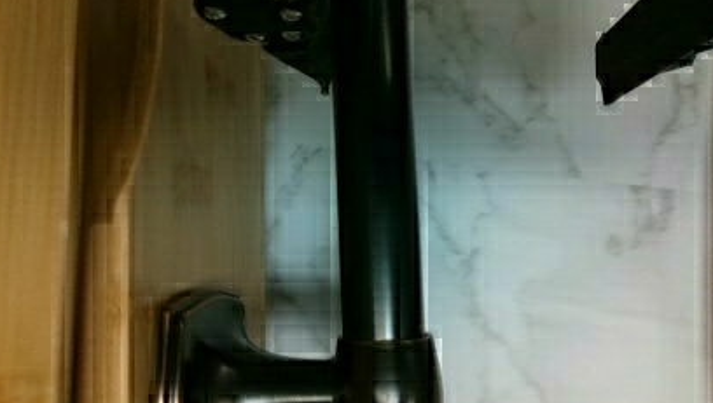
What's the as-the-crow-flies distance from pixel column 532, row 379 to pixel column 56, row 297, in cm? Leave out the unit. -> 17.5
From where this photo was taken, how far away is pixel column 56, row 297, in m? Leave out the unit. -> 0.099
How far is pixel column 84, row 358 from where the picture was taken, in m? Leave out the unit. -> 0.105
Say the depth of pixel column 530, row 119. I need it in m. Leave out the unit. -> 0.220
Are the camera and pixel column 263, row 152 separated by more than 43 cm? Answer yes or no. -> No
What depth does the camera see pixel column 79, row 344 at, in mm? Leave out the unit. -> 105
